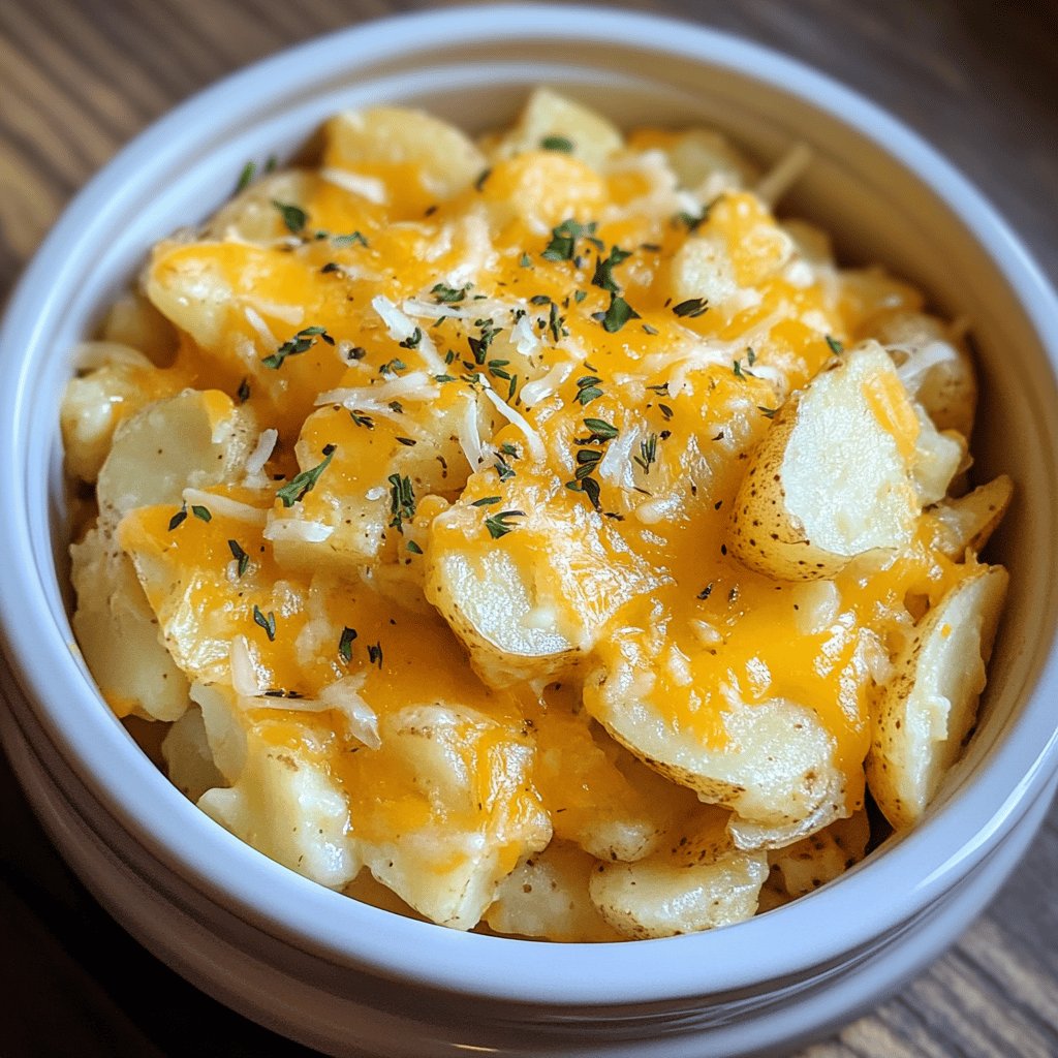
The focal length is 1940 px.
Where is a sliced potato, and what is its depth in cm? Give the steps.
Pixel: (934, 697)
Edges: (885, 816), (987, 566)
Size in pixels = √((987 − 885)² + (816 − 566)²) = 270 px
Physical size ≈ 4.1 cm
Depth = focal length × physical size ÷ size in pixels = 1940 × 4.1 ÷ 270 = 29.5 cm
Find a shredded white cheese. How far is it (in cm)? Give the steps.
Pixel: (225, 505)
Edges: (181, 493), (267, 519)
Size in pixels = √((267 − 181)² + (519 − 493)²) = 90 px
Physical size ≈ 1.4 cm
Depth = focal length × physical size ÷ size in pixels = 1940 × 1.4 ÷ 90 = 30.2 cm
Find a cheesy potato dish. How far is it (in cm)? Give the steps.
Pixel: (531, 527)
Edges: (68, 394), (988, 654)
Size in pixels = √((988 − 68)² + (654 − 394)²) = 956 px
Physical size ≈ 14.6 cm
Depth = focal length × physical size ÷ size in pixels = 1940 × 14.6 ÷ 956 = 29.6 cm
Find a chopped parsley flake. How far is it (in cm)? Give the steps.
Pixel: (298, 345)
Edges: (263, 364), (325, 331)
Size in pixels = √((325 − 263)² + (364 − 331)²) = 70 px
Physical size ≈ 1.1 cm
Depth = focal length × physical size ÷ size in pixels = 1940 × 1.1 ÷ 70 = 30.5 cm
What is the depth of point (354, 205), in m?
0.35
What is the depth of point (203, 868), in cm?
27.3
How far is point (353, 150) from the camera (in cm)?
35.4
